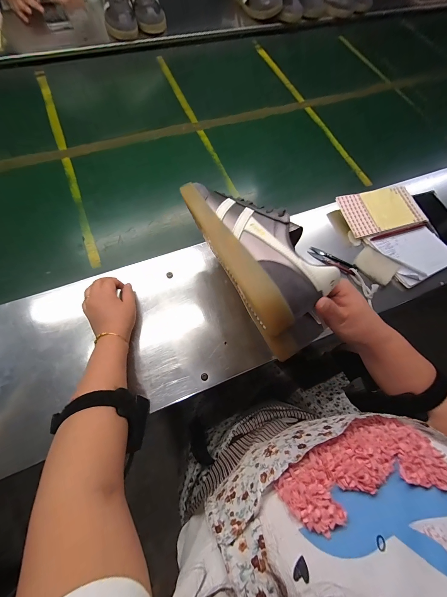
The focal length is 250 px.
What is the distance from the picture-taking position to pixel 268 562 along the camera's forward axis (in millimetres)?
142

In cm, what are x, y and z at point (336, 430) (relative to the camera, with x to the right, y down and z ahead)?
(9.3, 10.9, 20.5)

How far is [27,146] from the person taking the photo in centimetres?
101.4

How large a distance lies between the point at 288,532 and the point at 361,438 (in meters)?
0.089

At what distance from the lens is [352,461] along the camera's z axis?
0.185 m

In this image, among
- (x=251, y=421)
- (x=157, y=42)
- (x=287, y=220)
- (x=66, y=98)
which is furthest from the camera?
(x=66, y=98)

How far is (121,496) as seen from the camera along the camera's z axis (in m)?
0.244

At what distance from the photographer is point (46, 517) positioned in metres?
0.204

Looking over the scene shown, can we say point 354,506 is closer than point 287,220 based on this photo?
Yes

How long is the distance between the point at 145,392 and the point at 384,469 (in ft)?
1.069

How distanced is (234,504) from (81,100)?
150.6 cm

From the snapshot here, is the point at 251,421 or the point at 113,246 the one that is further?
the point at 113,246

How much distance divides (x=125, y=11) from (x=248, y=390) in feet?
3.714

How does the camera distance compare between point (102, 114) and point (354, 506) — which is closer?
point (354, 506)

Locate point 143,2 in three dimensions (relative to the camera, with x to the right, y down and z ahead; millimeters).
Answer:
(-244, -904, 760)

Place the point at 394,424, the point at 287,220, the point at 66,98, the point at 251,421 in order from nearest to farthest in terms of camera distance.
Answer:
the point at 394,424, the point at 287,220, the point at 251,421, the point at 66,98

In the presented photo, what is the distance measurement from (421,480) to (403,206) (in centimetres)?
58.9

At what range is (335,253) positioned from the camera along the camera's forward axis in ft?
1.753

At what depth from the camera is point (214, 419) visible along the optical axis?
1.753ft

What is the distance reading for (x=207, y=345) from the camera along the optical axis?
16.78 inches

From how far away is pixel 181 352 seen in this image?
0.418 m

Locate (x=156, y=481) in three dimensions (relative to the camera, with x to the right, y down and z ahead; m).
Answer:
(-0.225, 0.608, 0.828)

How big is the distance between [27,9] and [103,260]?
34.40 inches
